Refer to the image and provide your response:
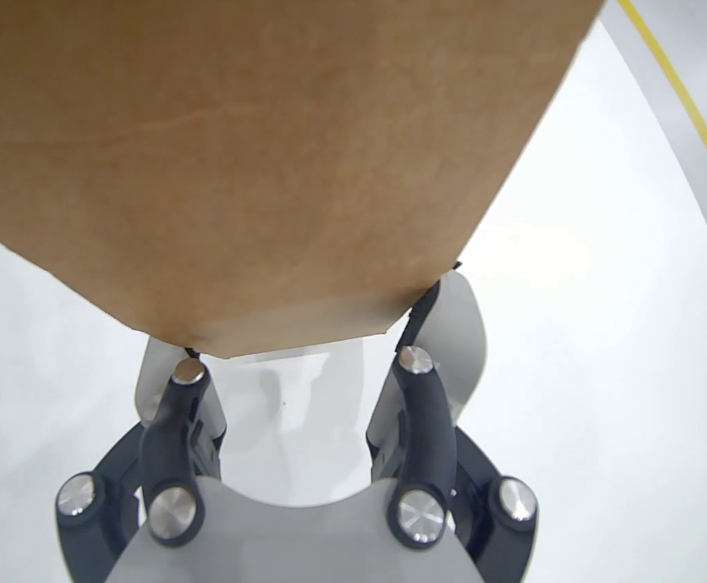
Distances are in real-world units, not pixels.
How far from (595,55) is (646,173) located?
118 millimetres

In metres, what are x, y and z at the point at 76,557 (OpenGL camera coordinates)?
(-0.055, -0.053, -0.055)

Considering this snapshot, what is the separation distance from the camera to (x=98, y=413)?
171mm

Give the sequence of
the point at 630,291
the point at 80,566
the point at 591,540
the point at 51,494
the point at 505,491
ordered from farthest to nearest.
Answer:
the point at 630,291
the point at 591,540
the point at 51,494
the point at 505,491
the point at 80,566

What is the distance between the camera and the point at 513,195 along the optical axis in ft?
0.846

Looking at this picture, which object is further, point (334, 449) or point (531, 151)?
point (531, 151)

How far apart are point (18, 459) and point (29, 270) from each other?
11.4 centimetres

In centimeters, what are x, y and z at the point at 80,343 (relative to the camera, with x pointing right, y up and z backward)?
(-16.6, -3.2, -17.6)

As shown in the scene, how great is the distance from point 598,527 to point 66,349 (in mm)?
358

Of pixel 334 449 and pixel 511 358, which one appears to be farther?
pixel 511 358

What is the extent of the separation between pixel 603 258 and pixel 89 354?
360 mm

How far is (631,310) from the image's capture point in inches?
10.24

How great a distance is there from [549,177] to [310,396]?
0.793ft

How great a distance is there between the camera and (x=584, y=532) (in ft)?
0.725

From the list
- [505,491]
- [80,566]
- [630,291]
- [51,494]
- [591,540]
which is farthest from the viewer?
[630,291]

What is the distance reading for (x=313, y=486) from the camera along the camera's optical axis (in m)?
0.191

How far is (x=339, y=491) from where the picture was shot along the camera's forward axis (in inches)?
7.61

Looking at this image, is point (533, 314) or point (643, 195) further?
point (643, 195)

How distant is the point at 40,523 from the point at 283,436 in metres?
0.144

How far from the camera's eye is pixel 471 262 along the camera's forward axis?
23.9 centimetres

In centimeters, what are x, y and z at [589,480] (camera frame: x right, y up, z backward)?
(15.4, -12.4, -22.8)

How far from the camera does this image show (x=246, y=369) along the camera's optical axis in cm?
19.4

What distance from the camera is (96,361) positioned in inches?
6.93
